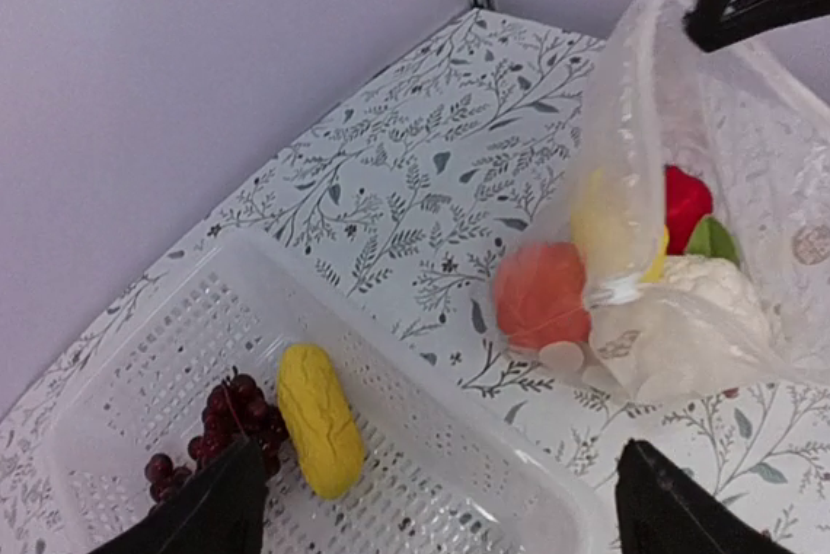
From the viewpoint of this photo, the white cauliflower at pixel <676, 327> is 0.230 m away.
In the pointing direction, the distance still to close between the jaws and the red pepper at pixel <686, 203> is 0.200 m.
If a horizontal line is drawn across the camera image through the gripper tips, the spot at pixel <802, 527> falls below it.
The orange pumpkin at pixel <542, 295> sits 0.297 m from the camera.
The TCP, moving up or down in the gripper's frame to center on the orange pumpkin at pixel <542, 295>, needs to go 0.083 m down.
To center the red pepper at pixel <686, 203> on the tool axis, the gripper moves 0.154 m right and 0.027 m down.
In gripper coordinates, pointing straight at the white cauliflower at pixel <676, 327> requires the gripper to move down.
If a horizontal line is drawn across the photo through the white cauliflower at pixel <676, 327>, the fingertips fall below it.
